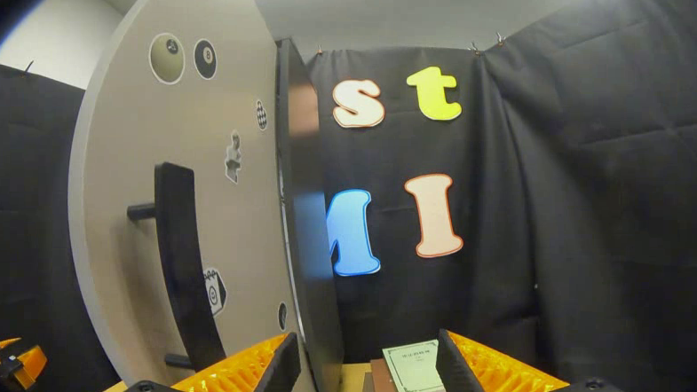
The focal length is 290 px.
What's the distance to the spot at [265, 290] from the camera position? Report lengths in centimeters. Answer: 31.0cm
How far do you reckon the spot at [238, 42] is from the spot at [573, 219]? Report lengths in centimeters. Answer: 91.9cm
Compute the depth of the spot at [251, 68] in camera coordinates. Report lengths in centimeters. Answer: 33.7cm
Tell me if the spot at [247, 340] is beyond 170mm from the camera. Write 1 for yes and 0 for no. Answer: 1
